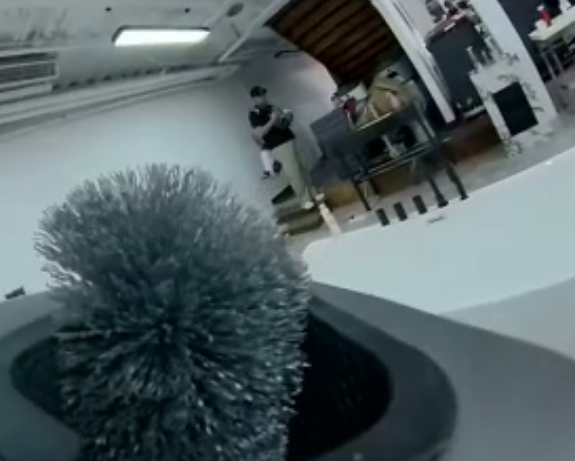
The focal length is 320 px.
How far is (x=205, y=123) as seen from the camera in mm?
3904

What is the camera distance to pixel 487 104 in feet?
8.35

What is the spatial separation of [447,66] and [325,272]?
9.222ft

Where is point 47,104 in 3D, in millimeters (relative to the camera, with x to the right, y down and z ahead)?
(-1966, -936, 1991)

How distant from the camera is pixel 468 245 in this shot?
118.2cm

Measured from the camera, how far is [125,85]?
263.9 centimetres

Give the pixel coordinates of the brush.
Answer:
(169,350)

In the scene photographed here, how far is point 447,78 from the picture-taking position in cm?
312.8

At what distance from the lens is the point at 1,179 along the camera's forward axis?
203.8 centimetres

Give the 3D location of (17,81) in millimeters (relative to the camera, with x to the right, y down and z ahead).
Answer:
(-1958, -977, 1605)

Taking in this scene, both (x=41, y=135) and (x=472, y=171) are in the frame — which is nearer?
(x=41, y=135)

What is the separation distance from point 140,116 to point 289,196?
237.7 cm

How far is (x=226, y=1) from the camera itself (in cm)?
245.0

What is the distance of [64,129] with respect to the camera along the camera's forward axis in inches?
98.23

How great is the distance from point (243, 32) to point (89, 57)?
6.219ft

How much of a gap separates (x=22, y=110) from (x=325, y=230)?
3274mm

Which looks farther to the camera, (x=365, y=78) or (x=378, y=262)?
(x=365, y=78)

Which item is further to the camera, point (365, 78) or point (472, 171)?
point (365, 78)
